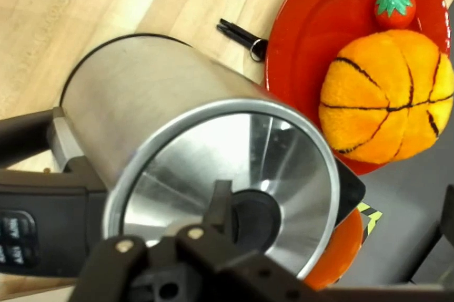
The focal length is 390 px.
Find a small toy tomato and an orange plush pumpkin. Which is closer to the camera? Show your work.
Small toy tomato: at (395, 4), depth ≈ 41.4 cm
Orange plush pumpkin: at (385, 106), depth ≈ 36.9 cm
Depths: 36.9 < 41.4
Closer: orange plush pumpkin
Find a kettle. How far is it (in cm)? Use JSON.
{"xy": [163, 126], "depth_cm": 15.6}
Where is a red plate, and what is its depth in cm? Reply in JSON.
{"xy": [324, 17], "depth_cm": 41.6}
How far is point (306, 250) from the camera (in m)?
0.21
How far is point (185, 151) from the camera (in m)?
0.16
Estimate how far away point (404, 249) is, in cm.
245.8
